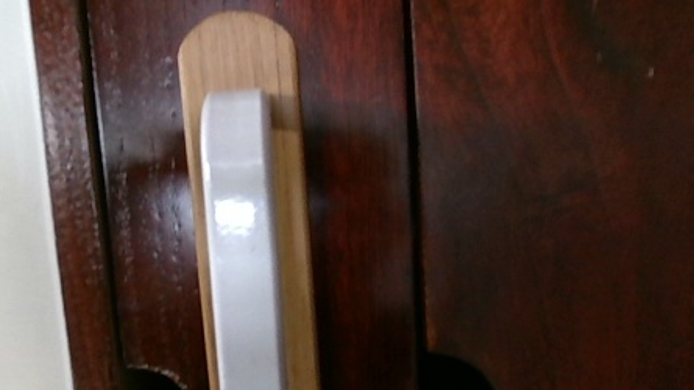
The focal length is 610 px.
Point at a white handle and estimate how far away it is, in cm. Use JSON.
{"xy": [236, 150], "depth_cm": 12.4}
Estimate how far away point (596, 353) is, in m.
0.157
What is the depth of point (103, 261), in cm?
16.0
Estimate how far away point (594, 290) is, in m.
0.154
